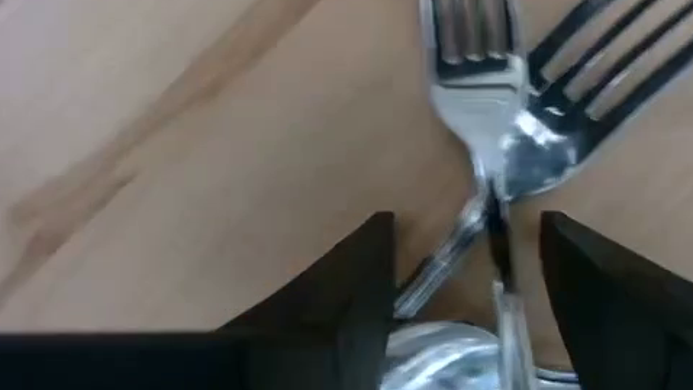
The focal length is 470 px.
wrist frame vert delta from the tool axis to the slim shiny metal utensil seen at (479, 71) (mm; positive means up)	36
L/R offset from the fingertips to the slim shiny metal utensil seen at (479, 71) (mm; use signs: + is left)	-3
